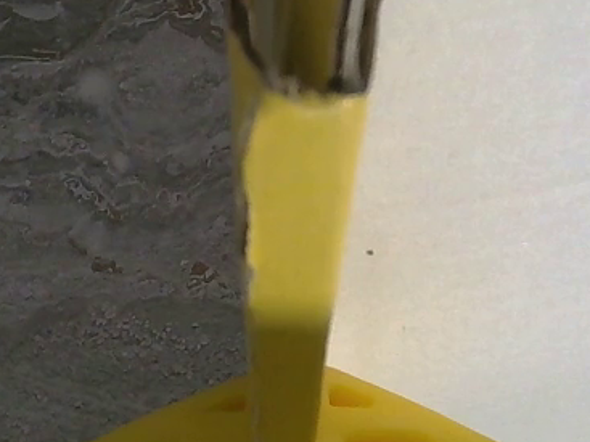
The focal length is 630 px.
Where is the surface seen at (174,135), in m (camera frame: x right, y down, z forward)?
(-0.047, -0.033, 0.244)

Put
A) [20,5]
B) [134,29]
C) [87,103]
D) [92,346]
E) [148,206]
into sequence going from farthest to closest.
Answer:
[20,5]
[134,29]
[87,103]
[148,206]
[92,346]

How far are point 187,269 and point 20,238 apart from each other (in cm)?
6.7

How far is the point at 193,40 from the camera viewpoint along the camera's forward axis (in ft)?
0.897

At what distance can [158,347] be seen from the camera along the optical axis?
19.8cm

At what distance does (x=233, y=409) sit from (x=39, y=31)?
26.5 centimetres

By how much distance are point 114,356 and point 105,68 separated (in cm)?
13.4

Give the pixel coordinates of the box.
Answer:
[296,203]

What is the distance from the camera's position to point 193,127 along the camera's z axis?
0.246 meters

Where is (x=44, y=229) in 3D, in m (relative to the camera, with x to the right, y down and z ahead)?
(-0.092, 0.003, 0.228)

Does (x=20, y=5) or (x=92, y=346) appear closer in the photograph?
(x=92, y=346)

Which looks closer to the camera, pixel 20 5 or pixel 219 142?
pixel 219 142

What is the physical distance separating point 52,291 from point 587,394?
16.3 centimetres

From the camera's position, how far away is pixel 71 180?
0.239 meters

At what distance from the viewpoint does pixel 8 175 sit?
0.801 feet

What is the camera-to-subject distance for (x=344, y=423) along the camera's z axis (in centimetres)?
7.5

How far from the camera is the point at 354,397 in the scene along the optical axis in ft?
0.270

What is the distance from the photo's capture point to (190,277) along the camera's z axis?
21.0 cm
